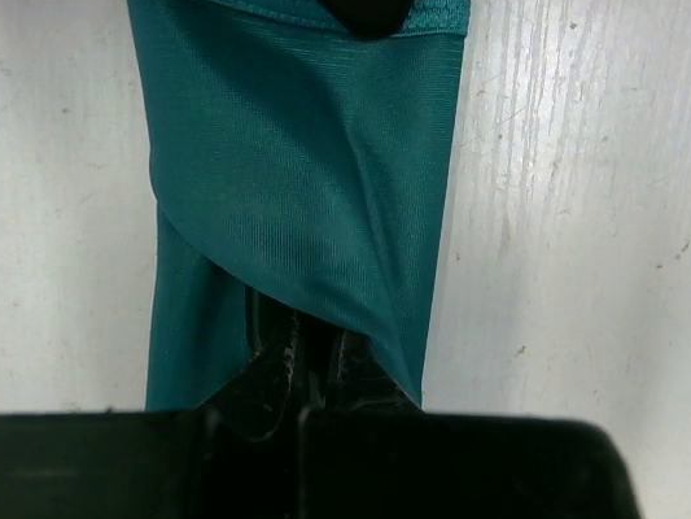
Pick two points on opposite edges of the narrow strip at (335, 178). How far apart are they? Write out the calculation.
Real size: about 8.1 cm
Edges: (152, 182), (448, 177)
Size in pixels = sqrt((448 - 152)^2 + (182 - 177)^2) = 296 px
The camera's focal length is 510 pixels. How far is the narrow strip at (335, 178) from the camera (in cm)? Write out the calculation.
Depth = focal length * real size / size in pixels = 510 * 8.1 / 296 = 14.0 cm
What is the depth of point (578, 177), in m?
0.151
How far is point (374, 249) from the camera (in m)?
0.137
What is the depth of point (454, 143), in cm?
15.0
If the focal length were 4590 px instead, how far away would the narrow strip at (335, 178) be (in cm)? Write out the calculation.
Depth = focal length * real size / size in pixels = 4590 * 8.1 / 296 = 125.6 cm
